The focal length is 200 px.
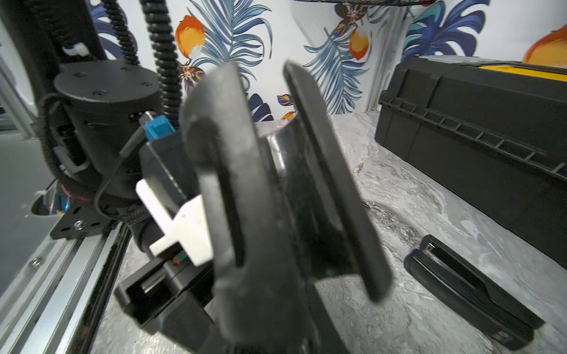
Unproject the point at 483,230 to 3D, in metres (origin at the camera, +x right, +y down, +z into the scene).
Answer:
(0.316, 0.081, 0.299)

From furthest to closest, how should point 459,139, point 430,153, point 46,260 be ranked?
point 430,153, point 459,139, point 46,260

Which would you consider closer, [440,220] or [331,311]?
[331,311]

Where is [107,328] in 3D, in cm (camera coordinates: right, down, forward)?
(-16.4, 14.2, 19.5)

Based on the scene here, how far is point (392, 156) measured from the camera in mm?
466

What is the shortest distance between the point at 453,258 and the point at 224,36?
25.37 inches

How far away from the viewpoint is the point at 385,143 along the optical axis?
493 millimetres

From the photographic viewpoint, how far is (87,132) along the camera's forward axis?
13.8 cm

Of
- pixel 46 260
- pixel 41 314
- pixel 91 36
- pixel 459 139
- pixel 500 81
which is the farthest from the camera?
pixel 459 139

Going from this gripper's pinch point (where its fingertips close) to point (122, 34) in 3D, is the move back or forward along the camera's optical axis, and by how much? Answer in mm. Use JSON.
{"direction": "forward", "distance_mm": 59}

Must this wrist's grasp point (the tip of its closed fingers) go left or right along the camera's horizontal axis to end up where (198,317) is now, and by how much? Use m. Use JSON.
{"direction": "left", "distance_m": 0.034}

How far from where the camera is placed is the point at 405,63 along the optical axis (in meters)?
0.421

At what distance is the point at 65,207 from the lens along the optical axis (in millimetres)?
313

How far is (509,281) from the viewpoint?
0.240 meters

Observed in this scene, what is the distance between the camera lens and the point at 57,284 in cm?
22.4

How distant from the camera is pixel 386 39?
0.669m

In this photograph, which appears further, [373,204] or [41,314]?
[373,204]

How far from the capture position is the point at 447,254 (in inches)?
9.21

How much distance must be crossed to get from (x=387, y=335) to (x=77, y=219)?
0.382 metres

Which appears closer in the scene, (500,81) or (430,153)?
(500,81)

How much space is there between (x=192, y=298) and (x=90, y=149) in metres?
0.142

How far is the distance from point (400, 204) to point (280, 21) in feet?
1.776

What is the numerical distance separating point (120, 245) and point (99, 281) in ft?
0.148

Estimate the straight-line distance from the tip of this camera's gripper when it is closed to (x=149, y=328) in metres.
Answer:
0.080

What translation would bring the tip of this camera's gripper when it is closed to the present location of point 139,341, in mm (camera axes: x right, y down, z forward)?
(-127, 97, 91)

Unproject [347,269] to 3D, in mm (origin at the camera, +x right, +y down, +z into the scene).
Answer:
(20, 25, 54)

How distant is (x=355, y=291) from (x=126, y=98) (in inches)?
6.50
